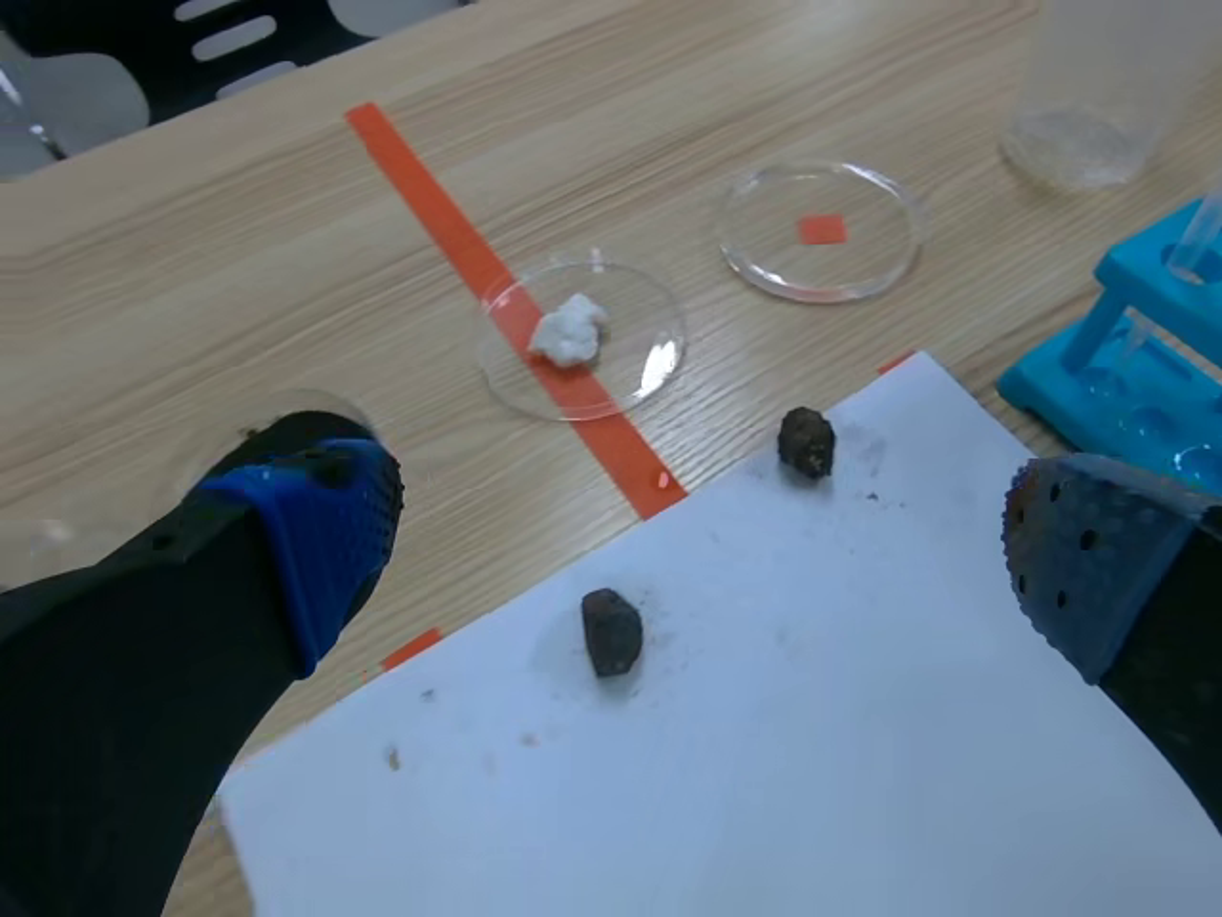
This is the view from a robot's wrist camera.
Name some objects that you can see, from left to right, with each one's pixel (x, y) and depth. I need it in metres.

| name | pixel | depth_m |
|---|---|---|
| clear glass petri dish | [224, 432] | 0.314 |
| white cotton ball | [569, 335] | 0.311 |
| dark brown rock | [613, 629] | 0.236 |
| clear glass petri dish | [644, 335] | 0.327 |
| white paper sheet | [770, 696] | 0.239 |
| dark brown rock | [806, 440] | 0.269 |
| clear glass petri dish | [810, 232] | 0.354 |
| clear plastic cup | [1106, 83] | 0.326 |
| blue test tube rack | [1146, 405] | 0.272 |

